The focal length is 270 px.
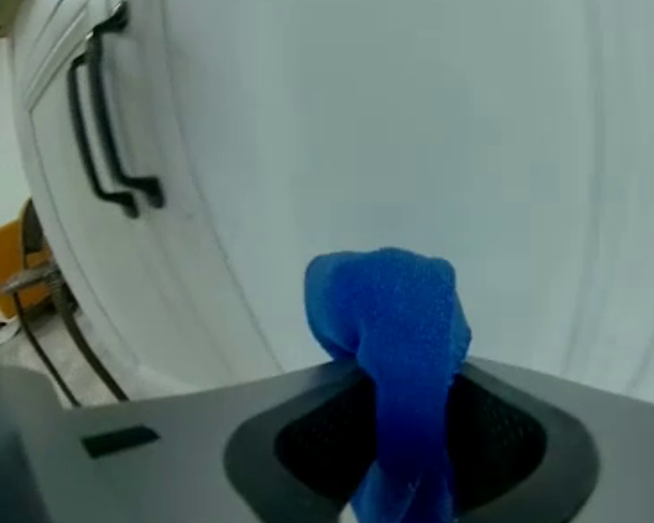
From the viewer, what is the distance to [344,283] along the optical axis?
0.322 feet

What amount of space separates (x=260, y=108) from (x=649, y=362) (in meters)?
0.288

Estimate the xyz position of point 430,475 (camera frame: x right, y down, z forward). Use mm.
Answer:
(31, 78, 81)

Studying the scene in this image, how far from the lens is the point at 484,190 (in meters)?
0.095

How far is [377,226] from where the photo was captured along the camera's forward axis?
124 mm

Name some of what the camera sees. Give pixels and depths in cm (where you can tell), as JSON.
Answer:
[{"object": "black handles", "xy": [104, 129]}, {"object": "white cabinet door", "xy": [378, 25], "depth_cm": 7.9}]

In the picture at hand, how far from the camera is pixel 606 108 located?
0.055 meters

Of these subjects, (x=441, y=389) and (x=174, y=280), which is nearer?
(x=441, y=389)

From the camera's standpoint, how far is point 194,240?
0.595 feet

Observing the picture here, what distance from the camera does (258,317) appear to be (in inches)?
7.74

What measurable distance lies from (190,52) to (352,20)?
0.284ft

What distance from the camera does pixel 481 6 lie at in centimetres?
5.9

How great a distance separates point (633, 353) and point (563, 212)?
0.129 metres

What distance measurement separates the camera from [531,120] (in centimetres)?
7.3

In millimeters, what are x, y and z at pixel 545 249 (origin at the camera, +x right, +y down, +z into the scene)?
(98, -3, 96)

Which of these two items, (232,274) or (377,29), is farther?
(232,274)

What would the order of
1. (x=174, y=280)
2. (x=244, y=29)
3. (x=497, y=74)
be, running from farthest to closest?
(x=174, y=280) → (x=244, y=29) → (x=497, y=74)

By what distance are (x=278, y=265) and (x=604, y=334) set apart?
7.81 inches
